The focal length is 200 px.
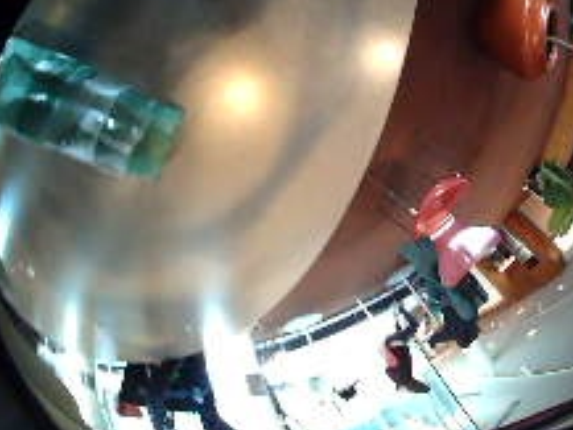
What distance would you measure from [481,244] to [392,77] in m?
1.333

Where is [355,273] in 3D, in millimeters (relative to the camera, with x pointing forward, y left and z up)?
(2107, -746, -670)

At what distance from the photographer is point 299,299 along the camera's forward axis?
2.149 meters

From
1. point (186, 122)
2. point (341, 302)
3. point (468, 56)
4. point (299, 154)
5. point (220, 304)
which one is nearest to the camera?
point (186, 122)

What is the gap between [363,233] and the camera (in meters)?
1.600

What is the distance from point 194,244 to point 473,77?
5.747 ft

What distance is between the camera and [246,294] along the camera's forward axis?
188mm

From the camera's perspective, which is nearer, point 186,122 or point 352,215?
point 186,122

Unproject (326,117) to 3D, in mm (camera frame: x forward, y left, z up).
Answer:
(91, -19, 49)

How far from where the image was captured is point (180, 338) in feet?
0.755

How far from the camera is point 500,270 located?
382.5 cm

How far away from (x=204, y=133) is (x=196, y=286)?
4.93 inches

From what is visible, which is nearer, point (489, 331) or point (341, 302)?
point (341, 302)

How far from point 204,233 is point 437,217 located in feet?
4.362

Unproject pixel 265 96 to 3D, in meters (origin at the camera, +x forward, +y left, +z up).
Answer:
(0.078, 0.011, 0.051)

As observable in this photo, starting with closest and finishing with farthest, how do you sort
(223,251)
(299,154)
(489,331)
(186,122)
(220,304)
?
(186,122) → (299,154) → (223,251) → (220,304) → (489,331)

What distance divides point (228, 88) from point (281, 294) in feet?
0.632

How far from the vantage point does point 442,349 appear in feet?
9.471

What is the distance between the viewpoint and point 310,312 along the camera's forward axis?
2571 mm

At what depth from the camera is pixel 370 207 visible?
138.7cm

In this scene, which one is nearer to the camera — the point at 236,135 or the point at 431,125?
the point at 236,135

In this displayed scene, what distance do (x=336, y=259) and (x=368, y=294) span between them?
158.9 centimetres

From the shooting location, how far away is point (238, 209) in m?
0.117
